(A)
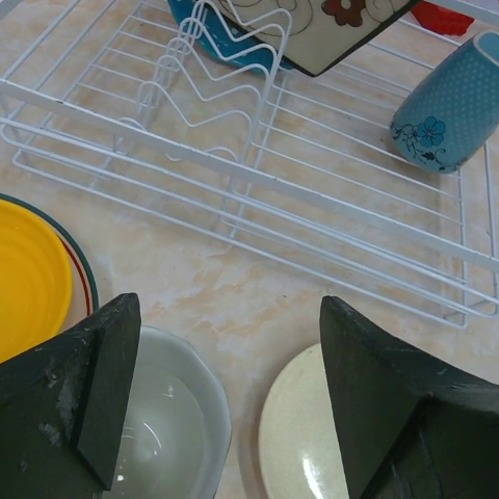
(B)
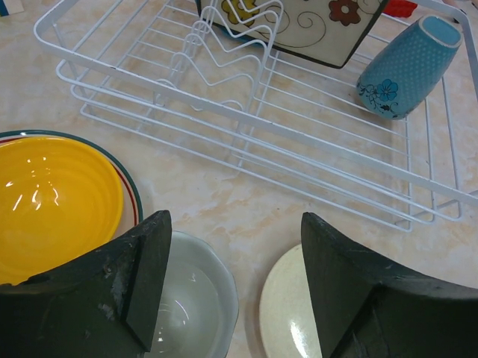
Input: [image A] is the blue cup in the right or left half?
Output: right
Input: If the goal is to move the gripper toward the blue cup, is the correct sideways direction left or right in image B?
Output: right
